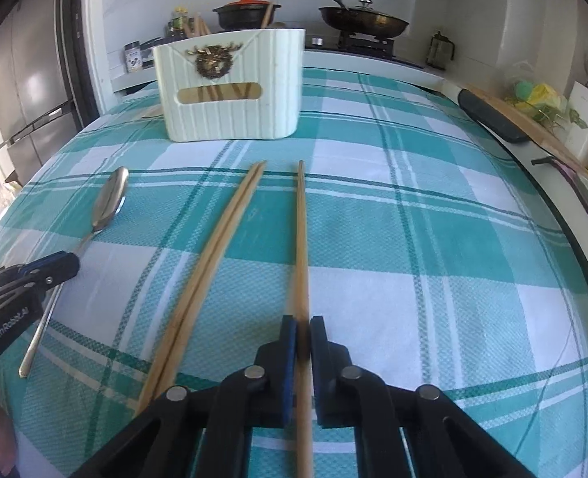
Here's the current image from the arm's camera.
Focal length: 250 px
Give me the range from the camera to the surface at (258, 48). Report lengths in mm. Roughly is fine.
184 mm

depth of the surface at (257, 159)
Report lengths in mm. Roughly is fine.
234 mm

Is the gap between the camera and the surface at (279, 256) smaller than 120 mm?
no

Which is further into the scene, the surface at (233, 292) or the surface at (320, 226)?
the surface at (320, 226)

what is distance of the surface at (199, 275) to the camera
Report lengths in mm. Roughly is fine.
141 mm

